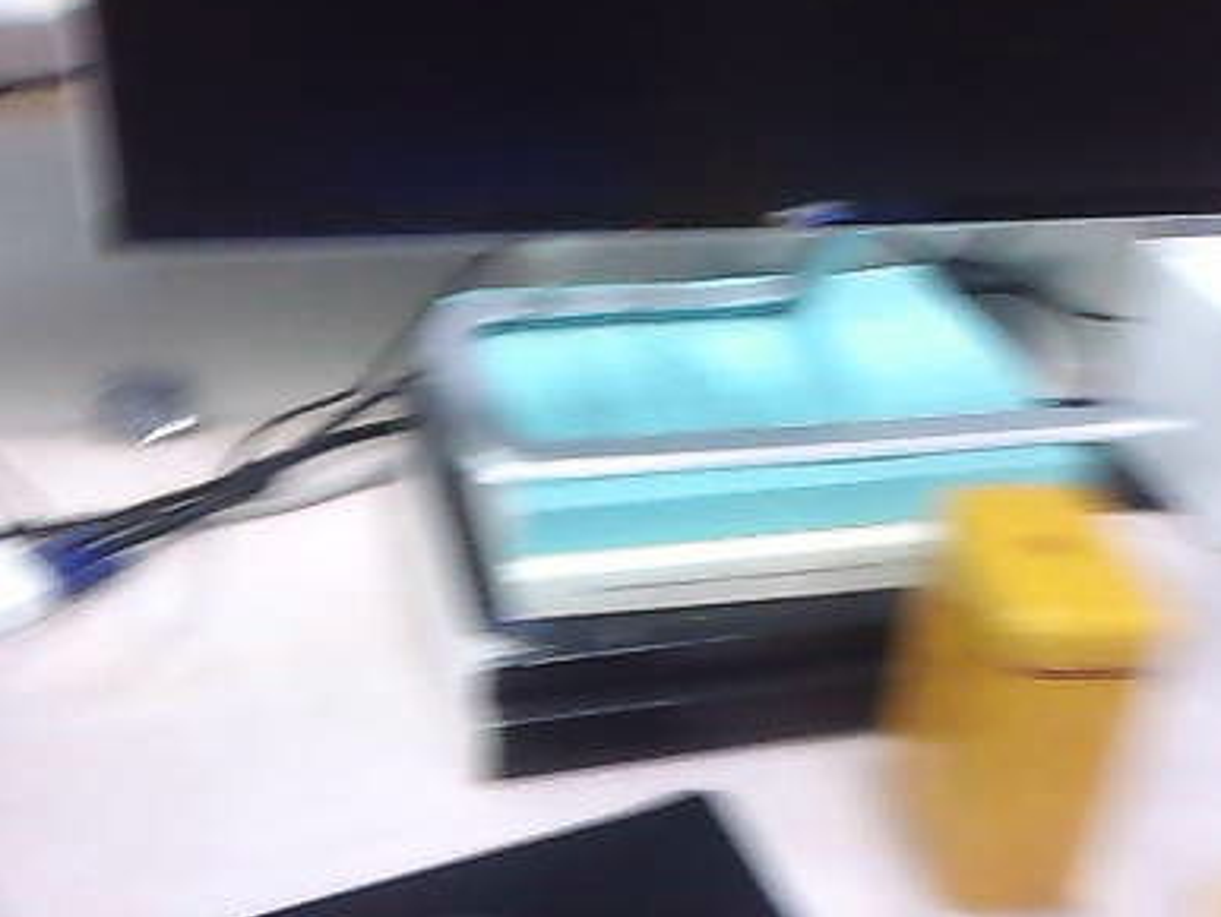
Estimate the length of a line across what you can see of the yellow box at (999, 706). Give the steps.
Physical size ≈ 14.7 cm
Edge pixels: (940, 879), (1075, 490)
Size in pixels = √((1075 − 940)² + (879 − 490)²) = 412 px
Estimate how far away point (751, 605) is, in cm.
58.6
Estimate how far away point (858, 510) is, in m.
0.598
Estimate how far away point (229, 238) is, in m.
0.516
